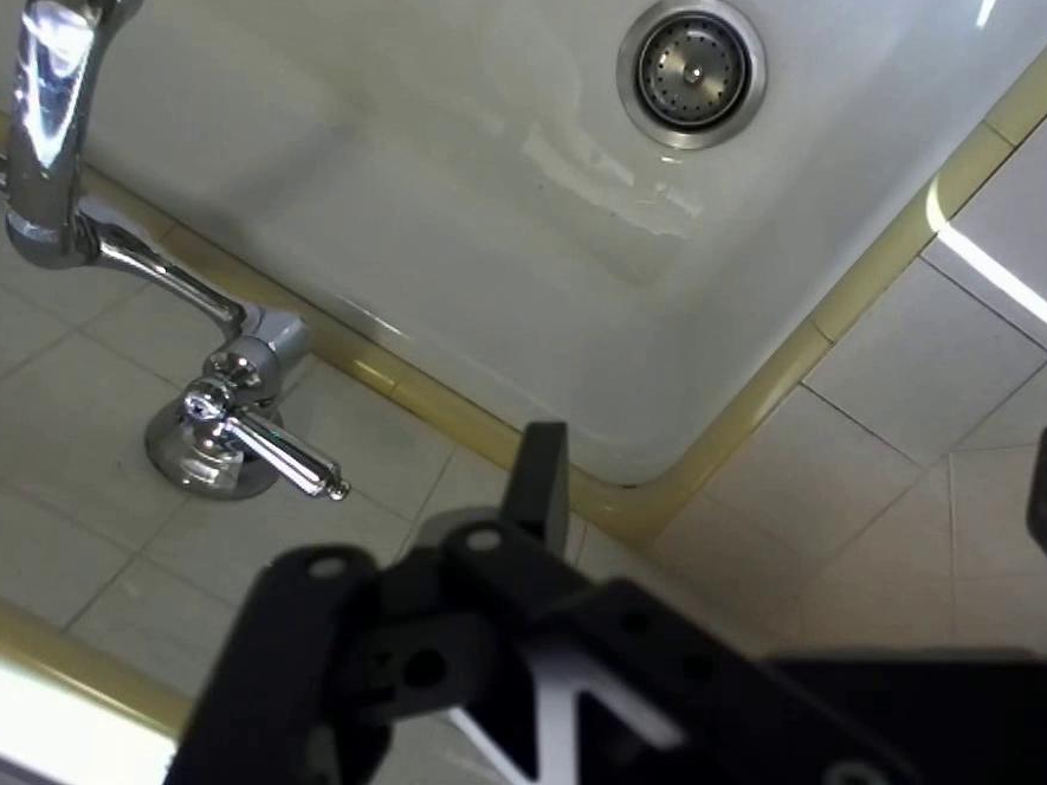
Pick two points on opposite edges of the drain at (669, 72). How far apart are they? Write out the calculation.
True span ≈ 11.0 cm
Edges: (618, 72), (763, 72)
Span in pixels = 763 - 618 = 145 px
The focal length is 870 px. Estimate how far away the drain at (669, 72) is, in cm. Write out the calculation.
Depth = focal length * true span / span in pixels = 870 * 11.0 / 145 = 66.0 cm
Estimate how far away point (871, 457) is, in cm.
58.7
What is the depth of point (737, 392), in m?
0.606
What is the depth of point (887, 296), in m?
0.537
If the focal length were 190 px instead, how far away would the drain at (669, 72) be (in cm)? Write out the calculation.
Depth = focal length * true span / span in pixels = 190 * 11.0 / 145 = 14.4 cm
